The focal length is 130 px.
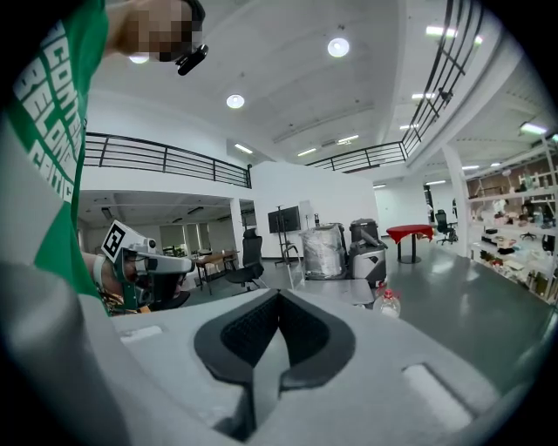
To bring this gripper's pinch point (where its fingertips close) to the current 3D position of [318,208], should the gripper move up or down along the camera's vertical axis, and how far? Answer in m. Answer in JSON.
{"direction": "up", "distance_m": 0.630}

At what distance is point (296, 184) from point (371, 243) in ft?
9.596

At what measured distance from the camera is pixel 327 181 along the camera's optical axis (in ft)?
11.580

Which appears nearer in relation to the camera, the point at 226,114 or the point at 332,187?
the point at 332,187

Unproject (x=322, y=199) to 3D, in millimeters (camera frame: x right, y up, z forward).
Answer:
(1215, 822, 3654)

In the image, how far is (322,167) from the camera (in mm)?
5239

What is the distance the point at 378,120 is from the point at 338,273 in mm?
7518

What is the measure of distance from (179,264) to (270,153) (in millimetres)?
7800

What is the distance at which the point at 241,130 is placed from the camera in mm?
5075

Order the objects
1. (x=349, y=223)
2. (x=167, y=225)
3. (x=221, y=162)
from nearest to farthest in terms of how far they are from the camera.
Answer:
(x=349, y=223)
(x=221, y=162)
(x=167, y=225)

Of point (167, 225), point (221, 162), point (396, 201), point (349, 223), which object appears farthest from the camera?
point (167, 225)

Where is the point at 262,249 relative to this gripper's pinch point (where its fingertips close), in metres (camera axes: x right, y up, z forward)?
(-0.642, -0.755, 4.894)

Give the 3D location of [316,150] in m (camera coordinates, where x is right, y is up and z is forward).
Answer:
(2.318, 5.019, 7.595)

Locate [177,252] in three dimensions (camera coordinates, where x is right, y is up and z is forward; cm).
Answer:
(-513.1, -118.5, 562.6)

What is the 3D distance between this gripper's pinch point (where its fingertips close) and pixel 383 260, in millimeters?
2244

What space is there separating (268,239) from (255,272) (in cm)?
285.6

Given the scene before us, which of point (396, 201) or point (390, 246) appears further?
point (396, 201)

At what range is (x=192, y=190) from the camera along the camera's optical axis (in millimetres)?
3108

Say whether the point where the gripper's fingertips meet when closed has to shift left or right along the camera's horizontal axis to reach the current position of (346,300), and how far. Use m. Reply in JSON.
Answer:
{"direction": "right", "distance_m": 0.805}

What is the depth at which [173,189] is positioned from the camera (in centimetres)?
268.3

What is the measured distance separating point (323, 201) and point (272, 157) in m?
4.757

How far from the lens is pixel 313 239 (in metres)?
2.236

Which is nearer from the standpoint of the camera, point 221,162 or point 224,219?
point 221,162

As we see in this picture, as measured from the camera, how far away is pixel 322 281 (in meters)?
2.035

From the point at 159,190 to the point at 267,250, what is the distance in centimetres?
382.3

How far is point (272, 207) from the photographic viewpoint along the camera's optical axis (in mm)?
4617

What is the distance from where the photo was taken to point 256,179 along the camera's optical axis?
194.38 inches
